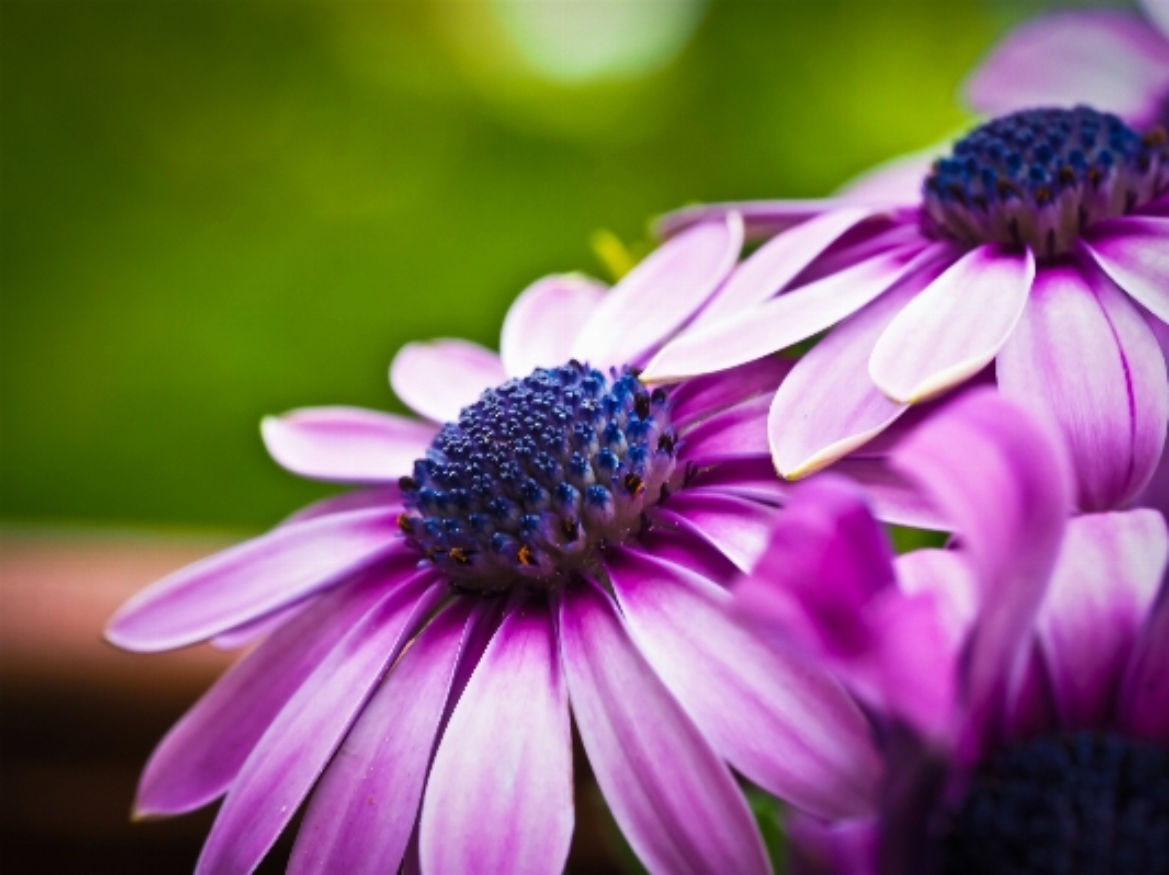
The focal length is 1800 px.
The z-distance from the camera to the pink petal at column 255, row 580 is 10.0 centimetres.
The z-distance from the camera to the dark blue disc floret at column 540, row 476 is 9.9 centimetres.
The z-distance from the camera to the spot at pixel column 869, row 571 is 7.1 centimetres.
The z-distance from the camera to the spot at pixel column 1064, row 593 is 8.0 centimetres.
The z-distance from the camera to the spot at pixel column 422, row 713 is 8.6 centimetres.
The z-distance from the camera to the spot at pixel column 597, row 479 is 9.8 centimetres.
